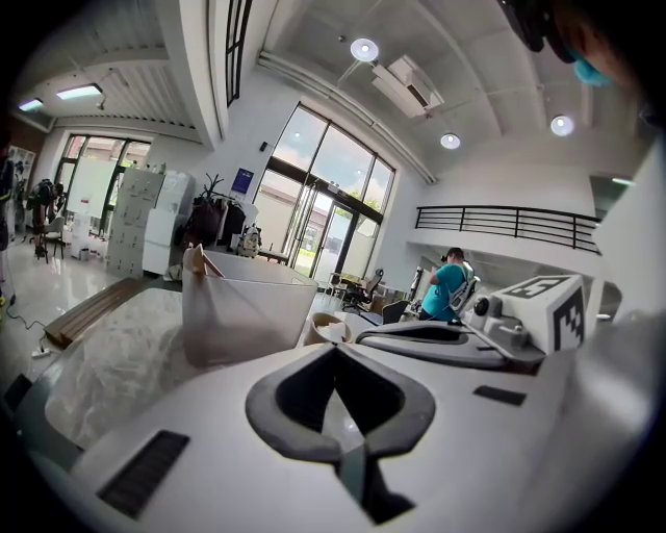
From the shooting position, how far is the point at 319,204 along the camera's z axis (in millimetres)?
3761

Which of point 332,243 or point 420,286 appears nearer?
point 332,243

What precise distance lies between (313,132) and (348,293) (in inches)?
161.78

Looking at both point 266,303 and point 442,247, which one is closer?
point 266,303

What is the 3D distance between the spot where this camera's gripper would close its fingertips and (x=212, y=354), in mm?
371

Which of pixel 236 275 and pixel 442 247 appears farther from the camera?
pixel 442 247

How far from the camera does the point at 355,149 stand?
389.8 cm

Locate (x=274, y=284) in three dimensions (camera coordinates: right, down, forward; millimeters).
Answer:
(-129, 43, 346)

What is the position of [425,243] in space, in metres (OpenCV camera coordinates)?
(3.041, -0.733, 4.611)

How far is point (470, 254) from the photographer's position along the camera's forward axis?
4.024 metres

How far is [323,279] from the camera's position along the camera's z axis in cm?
421.8

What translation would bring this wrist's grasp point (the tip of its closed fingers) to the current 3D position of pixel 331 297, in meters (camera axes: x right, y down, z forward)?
(0.011, 0.797, 4.084)

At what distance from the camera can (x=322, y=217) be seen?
386.3cm

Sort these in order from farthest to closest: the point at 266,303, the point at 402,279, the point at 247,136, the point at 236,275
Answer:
the point at 402,279, the point at 247,136, the point at 236,275, the point at 266,303

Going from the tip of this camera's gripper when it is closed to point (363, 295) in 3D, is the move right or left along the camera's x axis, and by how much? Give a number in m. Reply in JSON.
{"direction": "right", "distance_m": 0.758}

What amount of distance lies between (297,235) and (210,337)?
2.926m

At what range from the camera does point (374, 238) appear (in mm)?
4793

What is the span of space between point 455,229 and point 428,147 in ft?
10.299

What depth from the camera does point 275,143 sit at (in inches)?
107.38

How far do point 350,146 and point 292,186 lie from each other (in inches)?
84.38

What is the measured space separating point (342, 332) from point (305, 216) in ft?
9.481

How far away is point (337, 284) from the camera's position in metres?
4.203

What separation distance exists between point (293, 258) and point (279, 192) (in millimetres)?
1571

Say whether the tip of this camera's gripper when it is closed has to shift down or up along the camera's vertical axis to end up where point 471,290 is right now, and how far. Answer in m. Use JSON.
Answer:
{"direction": "down", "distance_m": 0.248}

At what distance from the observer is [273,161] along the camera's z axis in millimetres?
2967

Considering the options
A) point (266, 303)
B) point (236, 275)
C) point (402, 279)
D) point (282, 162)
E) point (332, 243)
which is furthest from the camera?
point (402, 279)

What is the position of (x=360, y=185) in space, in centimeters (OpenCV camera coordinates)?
(85.4, -229.3, 418.5)
